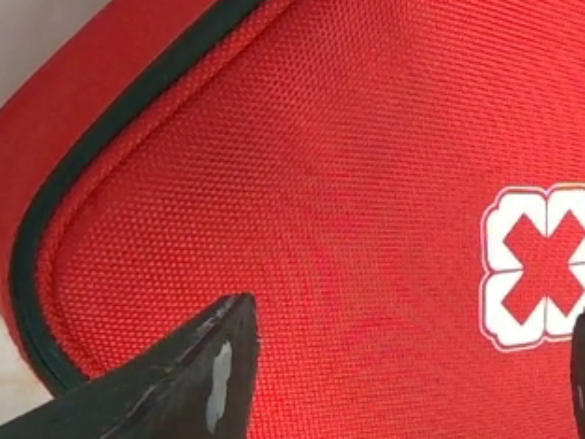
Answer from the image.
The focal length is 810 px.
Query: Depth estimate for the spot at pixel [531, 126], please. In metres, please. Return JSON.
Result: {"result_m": 0.234}
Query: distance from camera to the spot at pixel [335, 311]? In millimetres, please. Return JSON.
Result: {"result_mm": 217}
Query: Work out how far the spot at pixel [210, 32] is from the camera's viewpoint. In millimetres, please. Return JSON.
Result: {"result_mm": 188}
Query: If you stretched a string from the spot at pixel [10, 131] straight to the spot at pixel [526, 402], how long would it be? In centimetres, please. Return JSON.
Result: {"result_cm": 18.0}
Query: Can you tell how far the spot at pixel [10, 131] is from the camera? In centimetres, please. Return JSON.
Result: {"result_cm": 23.4}
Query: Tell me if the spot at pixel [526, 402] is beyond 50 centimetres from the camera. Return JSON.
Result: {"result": false}
